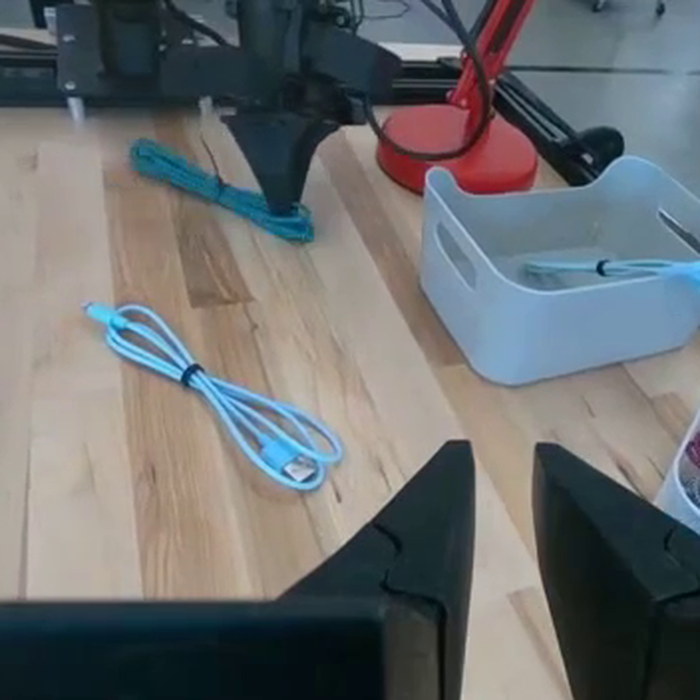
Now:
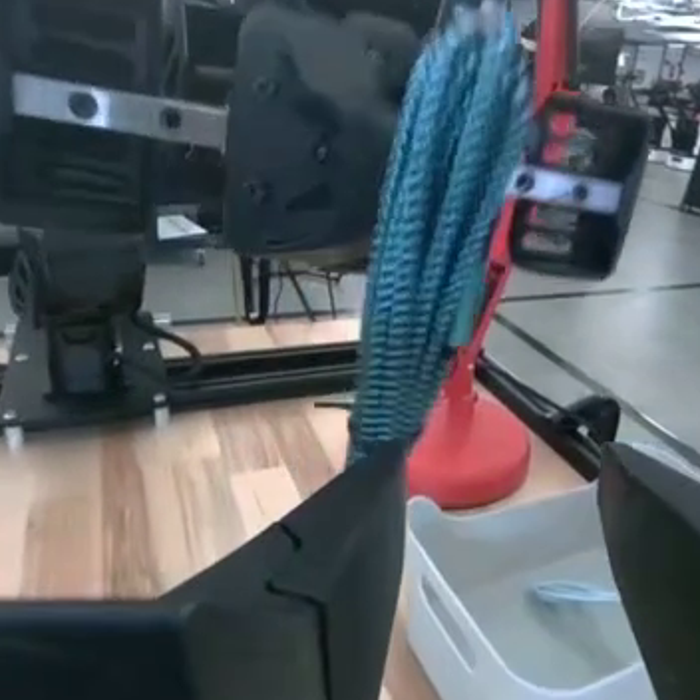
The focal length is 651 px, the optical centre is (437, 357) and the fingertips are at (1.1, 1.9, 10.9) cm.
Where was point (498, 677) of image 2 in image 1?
[492, 284]
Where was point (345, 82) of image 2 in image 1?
out of view
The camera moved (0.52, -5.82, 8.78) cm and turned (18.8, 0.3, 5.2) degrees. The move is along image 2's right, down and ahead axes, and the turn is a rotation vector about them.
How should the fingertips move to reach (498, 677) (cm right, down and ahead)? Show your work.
Match in image 1: (492, 284)
Lens distortion: small
Corrected for the turn = (492, 284) rotated by (-18.8, -0.3, -5.2) degrees = (492, 495)
Parallax in y = 495 - 677 = -182 px
Pixels from centre = 495 - 357 = 138 px
Depth = (focal length · move down - pixels from centre · move ahead) / parallax = (651 · (-5.82) - 138 · 8.78) / (-182) = (-3788.82 - 1211.64) / (-182) = -5000.46 / (-182) = 27.5 cm
Right of the camera = (x - centre x) · depth / focal length = (498 - 437) · 27.5 / 651 = 2.6 cm
Down from the camera = (y - centre y) · depth / focal length = (677 - 357) · 27.5 / 651 = 13.5 cm
From the fingertips = (right, down, depth) - fingertips = (2.6, 13.5, 27.5) - (1.1, 1.9, 10.9) = (1.5, 11.6, 16.6) cm
Between the fingers? no
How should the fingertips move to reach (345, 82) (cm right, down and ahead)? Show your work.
Match in image 1: out of view, so can't triangulate
Depth by eye ≈ 15.0 cm
Right of the camera = (x - centre x) · depth / focal length = (345 - 437) · 15.0 / 651 = -2.1 cm
Down from the camera = (y - centre y) · depth / focal length = (82 - 357) · 15.0 / 651 = -6.3 cm
From the fingertips = (right, down, depth) - fingertips = (-2.1, -6.3, 15.0) - (1.1, 1.9, 10.9) = (-3.2, -8.2, 4.1) cm
Between the fingers? no
